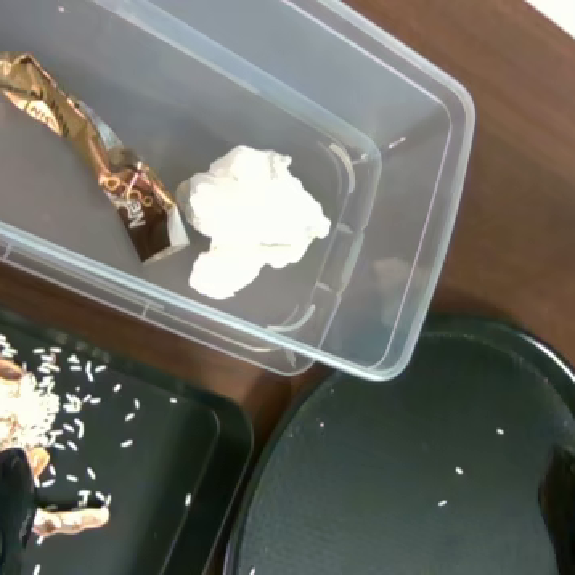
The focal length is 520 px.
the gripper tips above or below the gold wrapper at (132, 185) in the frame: Below.
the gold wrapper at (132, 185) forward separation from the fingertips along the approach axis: 23 centimeters.
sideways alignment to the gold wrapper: 9 centimeters left.
